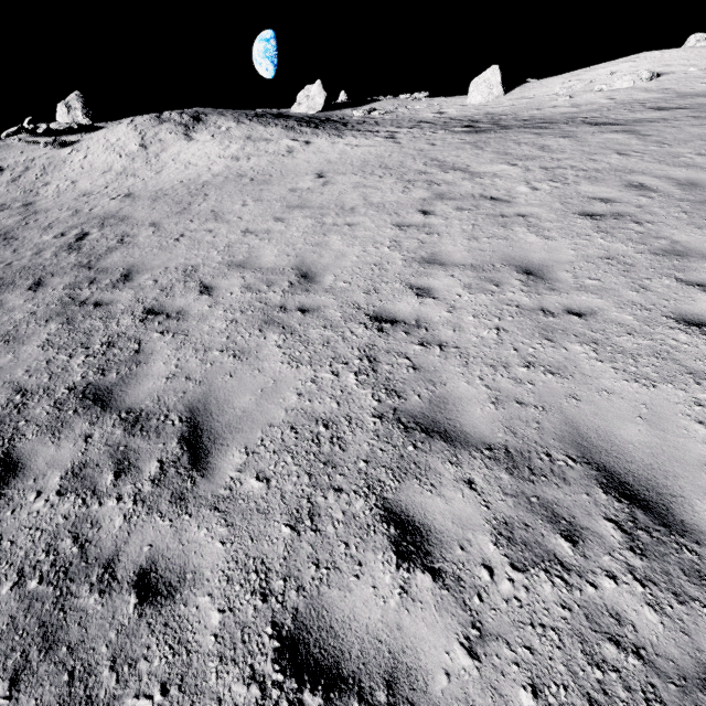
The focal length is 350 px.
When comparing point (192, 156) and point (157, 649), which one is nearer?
point (157, 649)

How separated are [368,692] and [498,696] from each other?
759 millimetres

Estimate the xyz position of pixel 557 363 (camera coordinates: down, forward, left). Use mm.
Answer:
(128, 4309, -2498)

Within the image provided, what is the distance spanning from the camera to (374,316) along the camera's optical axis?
220 inches

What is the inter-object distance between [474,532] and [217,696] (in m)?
2.04

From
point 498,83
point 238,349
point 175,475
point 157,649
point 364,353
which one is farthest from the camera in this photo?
point 498,83

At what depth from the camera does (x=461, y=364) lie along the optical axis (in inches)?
177

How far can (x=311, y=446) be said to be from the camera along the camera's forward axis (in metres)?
3.64

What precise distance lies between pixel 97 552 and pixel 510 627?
323 centimetres

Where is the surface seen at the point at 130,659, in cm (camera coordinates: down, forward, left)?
(204, 235, 148)

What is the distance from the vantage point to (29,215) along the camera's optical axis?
44.2 feet

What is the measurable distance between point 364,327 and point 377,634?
377cm

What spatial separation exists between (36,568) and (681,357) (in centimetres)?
677

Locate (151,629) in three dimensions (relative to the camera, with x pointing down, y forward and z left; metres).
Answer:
(1.94, 2.48, 1.41)

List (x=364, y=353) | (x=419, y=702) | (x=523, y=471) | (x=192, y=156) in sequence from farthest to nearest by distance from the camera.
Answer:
(x=192, y=156) > (x=364, y=353) > (x=523, y=471) > (x=419, y=702)

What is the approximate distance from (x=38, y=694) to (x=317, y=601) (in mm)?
1802

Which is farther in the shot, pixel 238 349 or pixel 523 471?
pixel 238 349

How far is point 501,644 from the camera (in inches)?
89.0

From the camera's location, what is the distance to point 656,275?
5.60 meters

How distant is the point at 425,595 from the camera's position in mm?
2512

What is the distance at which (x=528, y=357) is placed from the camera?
14.6 ft

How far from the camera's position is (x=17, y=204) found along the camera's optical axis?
1514 centimetres

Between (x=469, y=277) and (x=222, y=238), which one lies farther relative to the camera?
(x=222, y=238)
